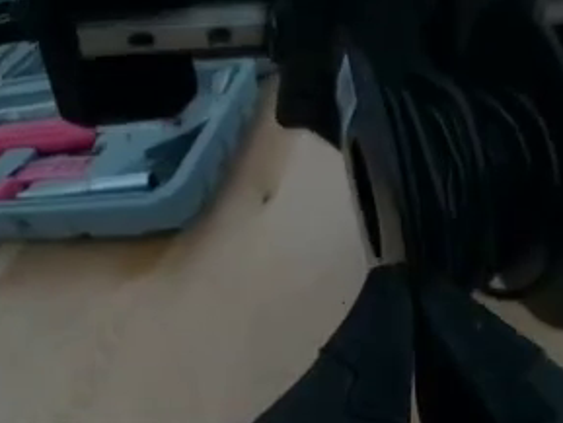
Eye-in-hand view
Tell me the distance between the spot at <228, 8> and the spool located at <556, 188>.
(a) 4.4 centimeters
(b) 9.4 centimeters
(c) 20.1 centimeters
b
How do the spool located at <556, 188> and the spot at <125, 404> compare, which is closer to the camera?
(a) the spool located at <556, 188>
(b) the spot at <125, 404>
a
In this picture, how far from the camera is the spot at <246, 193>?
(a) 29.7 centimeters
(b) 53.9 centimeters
a
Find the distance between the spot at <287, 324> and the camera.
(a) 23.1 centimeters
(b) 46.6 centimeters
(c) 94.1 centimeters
a
